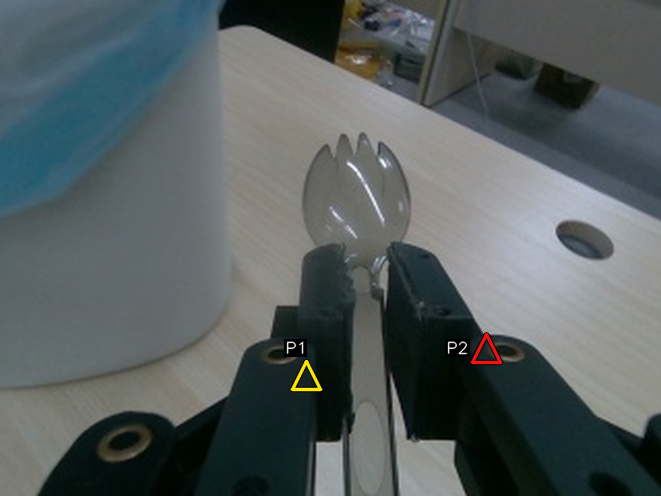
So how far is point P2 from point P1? 0.029 metres.
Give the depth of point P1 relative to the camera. 0.064 metres.
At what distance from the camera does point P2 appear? 0.071 metres.
